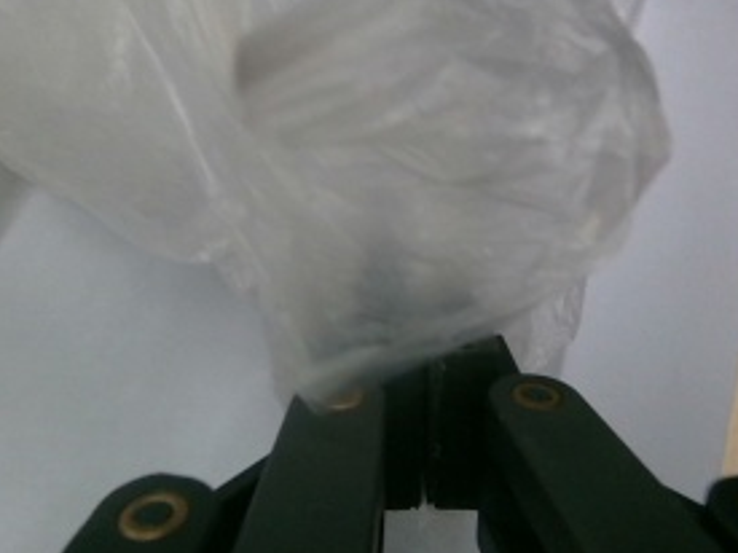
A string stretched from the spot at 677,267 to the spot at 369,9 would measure 8.9cm.
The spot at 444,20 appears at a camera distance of 12.0cm.
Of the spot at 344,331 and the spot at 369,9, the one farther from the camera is the spot at 369,9.
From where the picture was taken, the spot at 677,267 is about 13.4cm away.
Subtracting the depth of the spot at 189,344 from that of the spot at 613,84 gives 2.4cm.
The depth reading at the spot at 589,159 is 12.4cm.
